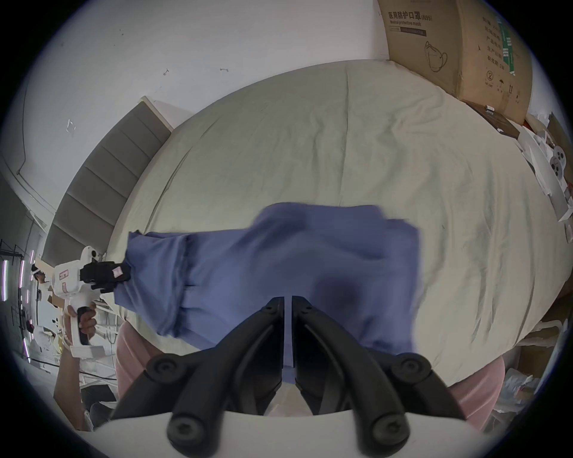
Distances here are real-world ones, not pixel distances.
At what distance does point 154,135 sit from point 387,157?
1.276 meters

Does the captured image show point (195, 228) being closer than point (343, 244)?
No

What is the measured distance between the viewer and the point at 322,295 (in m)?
0.145

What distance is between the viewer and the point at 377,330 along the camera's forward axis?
0.397 feet

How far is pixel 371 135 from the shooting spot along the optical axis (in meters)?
0.236

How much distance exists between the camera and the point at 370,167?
20.9 centimetres

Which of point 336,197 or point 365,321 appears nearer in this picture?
point 365,321

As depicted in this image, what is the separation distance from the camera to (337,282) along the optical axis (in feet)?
0.480

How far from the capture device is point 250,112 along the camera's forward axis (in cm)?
44.6

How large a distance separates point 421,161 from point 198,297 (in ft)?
1.185

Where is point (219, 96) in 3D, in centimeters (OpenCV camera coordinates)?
(-41.5, -82.7, 78.9)

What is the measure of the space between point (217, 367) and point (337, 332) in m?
0.052

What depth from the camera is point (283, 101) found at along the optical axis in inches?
16.24

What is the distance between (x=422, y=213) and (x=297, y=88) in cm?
55.8

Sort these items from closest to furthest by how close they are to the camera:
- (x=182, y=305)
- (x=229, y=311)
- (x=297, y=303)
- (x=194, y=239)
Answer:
(x=297, y=303), (x=229, y=311), (x=182, y=305), (x=194, y=239)

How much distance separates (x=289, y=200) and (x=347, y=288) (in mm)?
135

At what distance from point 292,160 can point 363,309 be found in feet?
0.775

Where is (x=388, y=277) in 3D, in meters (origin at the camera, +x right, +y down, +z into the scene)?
(0.097, 0.046, 0.139)

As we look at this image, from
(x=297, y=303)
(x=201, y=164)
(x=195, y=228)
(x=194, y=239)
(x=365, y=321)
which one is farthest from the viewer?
(x=201, y=164)

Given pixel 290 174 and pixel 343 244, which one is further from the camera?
pixel 290 174

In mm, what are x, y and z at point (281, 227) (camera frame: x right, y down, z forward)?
(-5, -2, 179)

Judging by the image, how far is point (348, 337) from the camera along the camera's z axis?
61 millimetres

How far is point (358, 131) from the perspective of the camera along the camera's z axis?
24.9 centimetres
